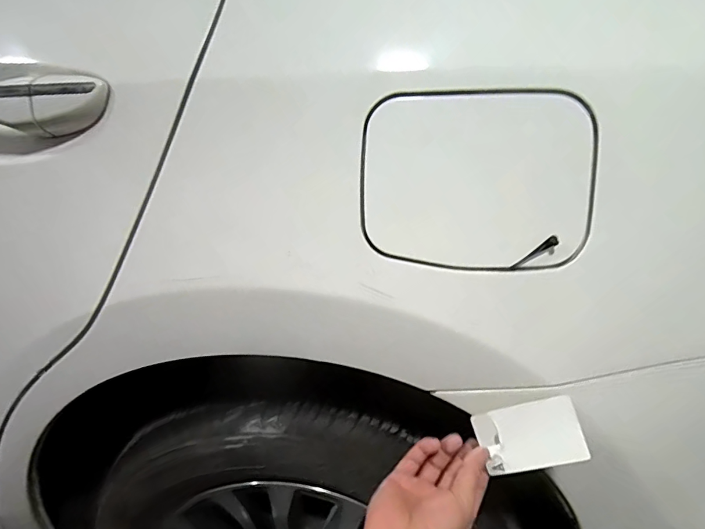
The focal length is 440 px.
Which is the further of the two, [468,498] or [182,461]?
[182,461]

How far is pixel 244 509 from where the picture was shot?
573 mm

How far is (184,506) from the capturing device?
576 mm

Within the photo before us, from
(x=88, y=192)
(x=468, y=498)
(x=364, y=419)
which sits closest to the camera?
(x=468, y=498)

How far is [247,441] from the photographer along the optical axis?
0.51 m

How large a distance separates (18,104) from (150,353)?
9.72 inches

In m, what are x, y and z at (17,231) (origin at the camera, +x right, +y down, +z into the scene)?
(-0.366, -0.036, 0.481)

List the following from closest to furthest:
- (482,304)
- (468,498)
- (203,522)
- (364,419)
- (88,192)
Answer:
(468,498), (482,304), (88,192), (364,419), (203,522)

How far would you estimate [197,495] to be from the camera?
0.57 m

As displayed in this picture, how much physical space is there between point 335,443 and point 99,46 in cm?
60.9

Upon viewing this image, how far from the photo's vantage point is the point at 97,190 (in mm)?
449

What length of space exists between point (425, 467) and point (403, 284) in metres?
0.18

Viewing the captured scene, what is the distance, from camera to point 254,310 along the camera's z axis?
1.327 feet

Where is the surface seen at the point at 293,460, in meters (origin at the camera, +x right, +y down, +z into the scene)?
(-0.067, 0.225, 0.506)

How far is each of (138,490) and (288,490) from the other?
0.641 feet

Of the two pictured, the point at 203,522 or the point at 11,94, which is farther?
the point at 203,522

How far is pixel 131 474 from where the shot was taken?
55.2cm

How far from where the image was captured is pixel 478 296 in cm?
39.8

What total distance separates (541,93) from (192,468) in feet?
1.81

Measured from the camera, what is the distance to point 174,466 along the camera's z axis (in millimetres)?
535

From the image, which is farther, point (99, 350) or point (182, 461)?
point (182, 461)

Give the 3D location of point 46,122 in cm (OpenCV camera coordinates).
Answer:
(-26.8, -12.4, 38.5)
